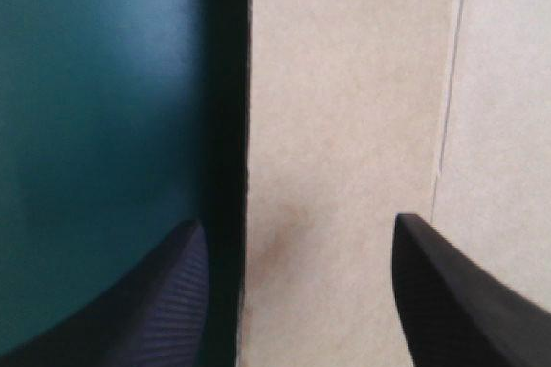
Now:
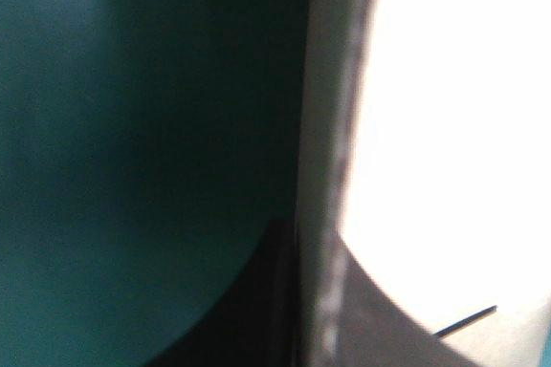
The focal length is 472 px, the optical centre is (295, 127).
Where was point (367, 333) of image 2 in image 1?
on the gripper
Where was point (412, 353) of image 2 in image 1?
on the gripper
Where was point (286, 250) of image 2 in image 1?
on the gripper
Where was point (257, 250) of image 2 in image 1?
on the gripper
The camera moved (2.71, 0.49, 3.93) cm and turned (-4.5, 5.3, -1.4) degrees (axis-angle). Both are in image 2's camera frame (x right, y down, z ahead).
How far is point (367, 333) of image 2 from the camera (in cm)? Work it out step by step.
In image 1: it moves with the camera, so can't triangulate
Depth by eye ≈ 6.9 cm
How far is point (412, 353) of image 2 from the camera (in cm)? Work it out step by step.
In image 1: it moves with the camera, so can't triangulate
Depth by eye ≈ 6.3 cm
